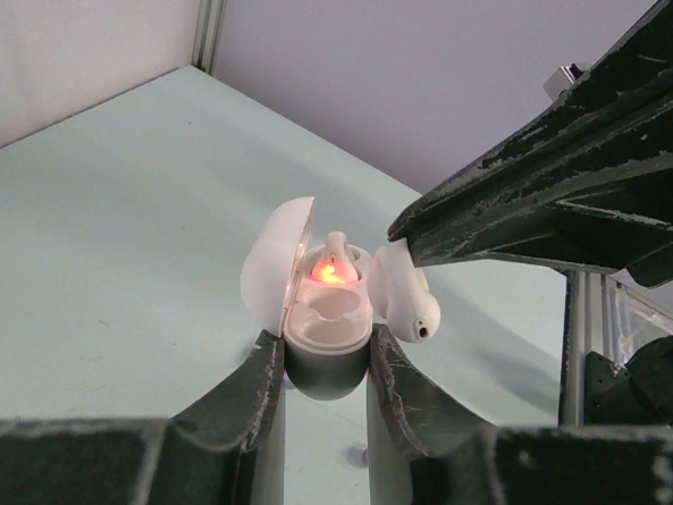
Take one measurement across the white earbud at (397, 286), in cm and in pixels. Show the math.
Actual size ≈ 2.5 cm
Endpoints: (379, 247), (422, 340)
Size in pixels = √((422 − 379)² + (340 − 247)²) = 102 px
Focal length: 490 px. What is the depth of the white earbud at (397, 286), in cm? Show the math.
Depth = focal length × actual size / size in pixels = 490 × 2.5 / 102 = 12.0 cm
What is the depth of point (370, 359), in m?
0.126
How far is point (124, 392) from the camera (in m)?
0.413
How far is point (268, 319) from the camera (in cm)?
12.6
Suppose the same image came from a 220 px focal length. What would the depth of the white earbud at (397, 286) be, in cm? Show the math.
Depth = focal length × actual size / size in pixels = 220 × 2.5 / 102 = 5.4 cm
